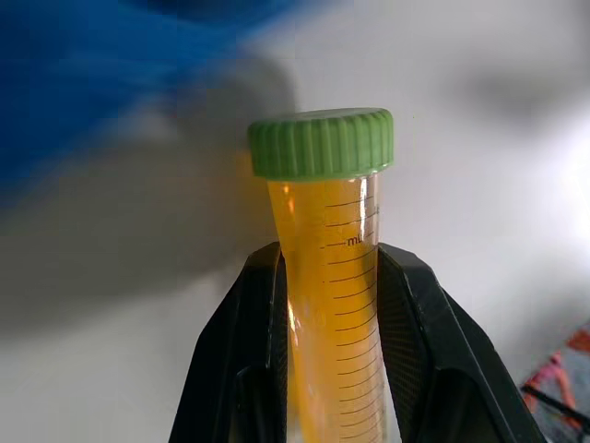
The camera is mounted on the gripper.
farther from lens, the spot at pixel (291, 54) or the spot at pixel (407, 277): spot at pixel (291, 54)
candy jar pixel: Not in frame
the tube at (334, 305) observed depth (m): 0.090
